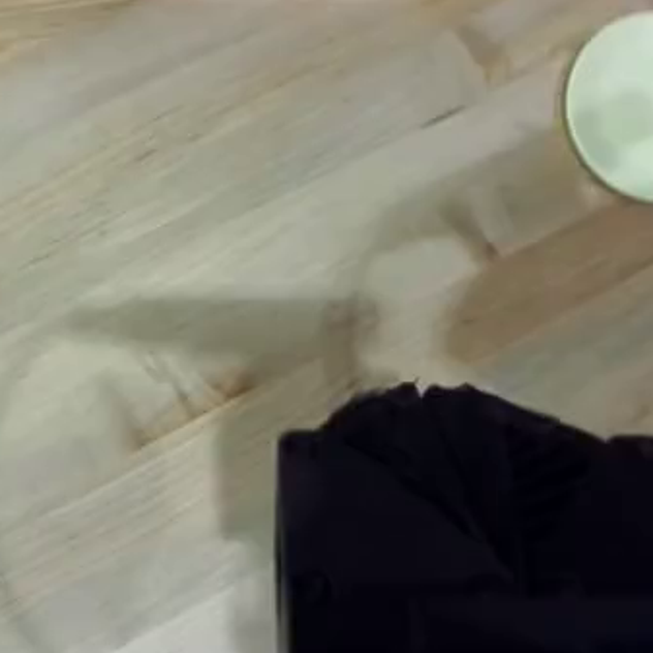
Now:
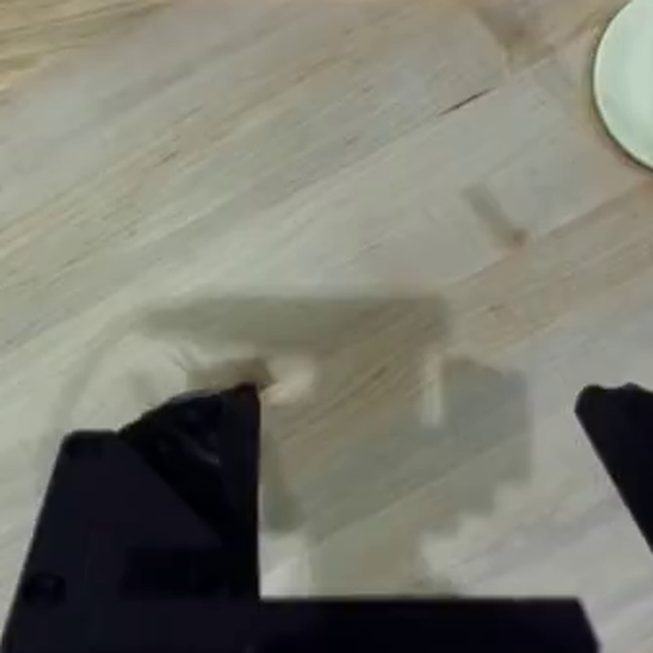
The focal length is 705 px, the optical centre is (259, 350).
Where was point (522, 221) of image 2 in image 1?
[493, 237]
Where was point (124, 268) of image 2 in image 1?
[94, 268]
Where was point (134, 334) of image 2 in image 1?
[105, 337]
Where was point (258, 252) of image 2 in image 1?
[233, 258]
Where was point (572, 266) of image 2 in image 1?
[541, 283]
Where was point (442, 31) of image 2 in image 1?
[423, 44]
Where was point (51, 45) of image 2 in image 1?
[21, 32]
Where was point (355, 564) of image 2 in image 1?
hidden
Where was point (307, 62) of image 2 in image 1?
[287, 67]
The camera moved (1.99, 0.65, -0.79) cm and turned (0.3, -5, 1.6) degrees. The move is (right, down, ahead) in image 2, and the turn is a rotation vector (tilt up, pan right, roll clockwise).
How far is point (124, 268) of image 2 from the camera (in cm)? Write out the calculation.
Match in image 1: (94, 268)
Lens distortion: small
Without the rotation = (94, 268) rotated by (-0.3, 5, -1.6) degrees = (156, 277)
Shift in x = 156 − 124 = 32 px
Pixels from centre = 156 − 259 = -103 px
Depth = (focal length × move right − pixels from centre × move ahead) ÷ shift = (705 × 1.99 − (-103) × (-0.79)) ÷ 32 = (1402.95 − 81.37) ÷ 32 = 1321.58 ÷ 32 = 41.3 cm
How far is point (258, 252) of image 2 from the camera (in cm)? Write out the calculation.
Match in image 1: (233, 258)
Lens distortion: small
Without the rotation = (233, 258) rotated by (-0.3, 5, -1.6) degrees = (292, 262)
Shift in x = 292 − 258 = 34 px
Pixels from centre = 292 − 259 = 33 px
Depth = (focal length × move right − pixels from centre × move ahead) ÷ shift = (705 × 1.99 − 33 × (-0.79)) ÷ 34 = (1402.95 − (-26.07)) ÷ 34 = 1429.02 ÷ 34 = 42.0 cm
